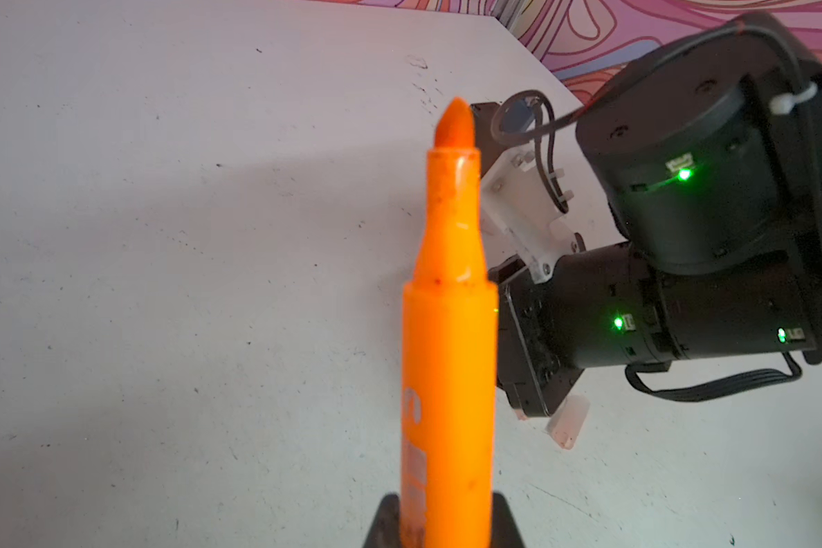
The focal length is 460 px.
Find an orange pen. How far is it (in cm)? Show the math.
Pixel: (430, 460)
Opposite edges: (402, 390), (494, 391)
Size in the image = sqrt((494 - 402)**2 + (391 - 390)**2) = 92 px
True size ~ 1.3 cm
Distance from the camera = focal length * true size / size in the image = 460 * 1.3 / 92 = 6.5 cm
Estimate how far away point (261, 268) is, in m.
0.298
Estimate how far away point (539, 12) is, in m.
0.784
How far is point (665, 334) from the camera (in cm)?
20.9
